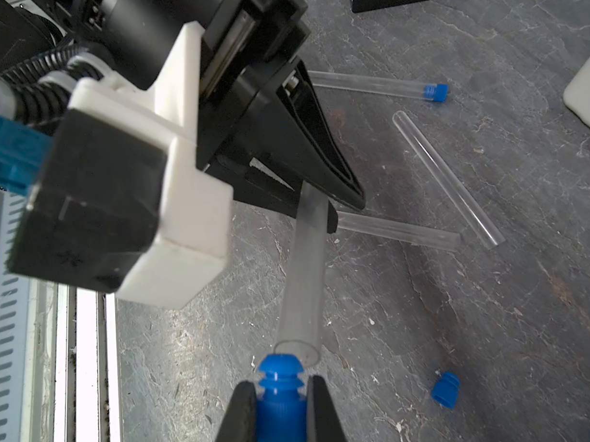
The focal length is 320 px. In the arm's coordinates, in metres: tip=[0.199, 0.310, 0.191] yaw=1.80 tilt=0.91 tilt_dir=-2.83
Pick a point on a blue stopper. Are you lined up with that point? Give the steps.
Blue stopper: pixel (281, 406)
Spot straight below the gripper: (274, 408)
Error right in the image ≈ 0.003 m
Error up in the image ≈ 0.000 m
Image right, in the arm's axes = (cos(yaw), sin(yaw)) = (cos(1.80), sin(1.80)) = (-0.227, 0.974)
Image up, in the arm's axes = (-sin(yaw), cos(yaw)) = (-0.974, -0.227)
Move = error right · image right + error up · image up = 0.003 · (-0.227, 0.974) + 0.000 · (-0.974, -0.227) = (-0.001, 0.003) m
New position = tip + move = (0.199, 0.310) + (-0.001, 0.003) = (0.198, 0.313) m
Length of the move = √((-0.001)² + 0.003²) = 0.003 m
Lined up (within 0.02 m)? 0.003 < 0.02, so yes
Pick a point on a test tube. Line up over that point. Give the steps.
Test tube: pixel (490, 235)
Spot straight below the gripper: (274, 408)
Error right in the image ≈ 0.170 m
Error up in the image ≈ 0.117 m
Image right, in the arm's axes = (cos(yaw), sin(yaw)) = (cos(1.80), sin(1.80)) = (-0.227, 0.974)
Image up, in the arm's axes = (-sin(yaw), cos(yaw)) = (-0.974, -0.227)
Move = error right · image right + error up · image up = 0.170 · (-0.227, 0.974) + 0.117 · (-0.974, -0.227) = (-0.153, 0.139) m
New position = tip + move = (0.199, 0.310) + (-0.153, 0.139) = (0.046, 0.449) m
Length of the move = √((-0.153)² + 0.139²) = 0.207 m
Lined up to begin with (within 0.02 m)? 0.207 ≥ 0.02, so no
